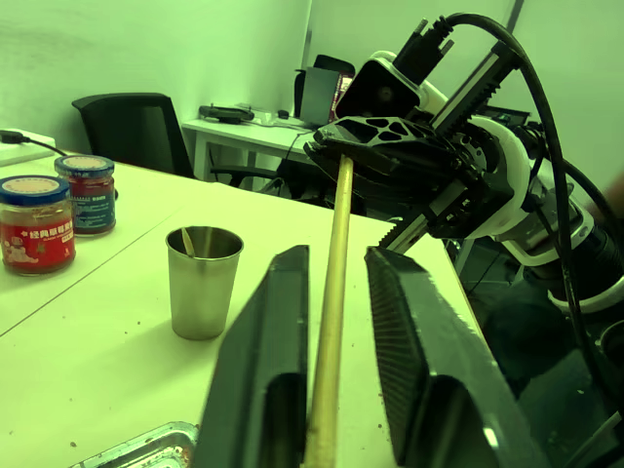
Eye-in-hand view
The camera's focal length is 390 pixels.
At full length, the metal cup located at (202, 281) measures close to 0.101 metres.
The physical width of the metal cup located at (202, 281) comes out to 0.052 metres.
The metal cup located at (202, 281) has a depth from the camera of 0.312 metres.
